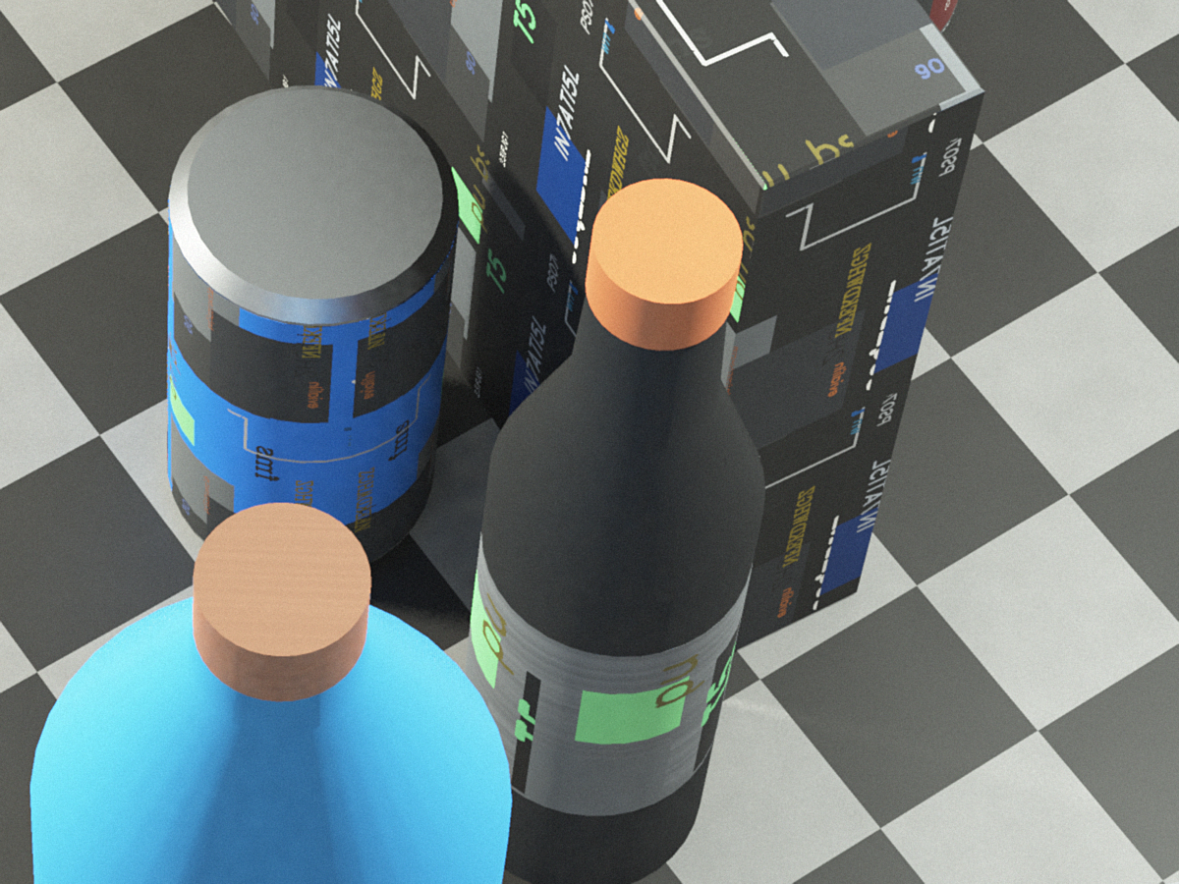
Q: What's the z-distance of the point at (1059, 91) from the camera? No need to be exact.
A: about 1.25 m
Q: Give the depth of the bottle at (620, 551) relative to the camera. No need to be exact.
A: about 0.99 m
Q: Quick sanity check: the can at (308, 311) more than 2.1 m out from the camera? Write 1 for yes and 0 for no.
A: 0
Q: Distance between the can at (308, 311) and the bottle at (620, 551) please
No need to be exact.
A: about 0.11 m
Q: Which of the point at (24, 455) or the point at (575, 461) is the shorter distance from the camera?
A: the point at (575, 461)
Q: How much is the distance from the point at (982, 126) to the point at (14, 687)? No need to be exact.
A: about 0.30 m
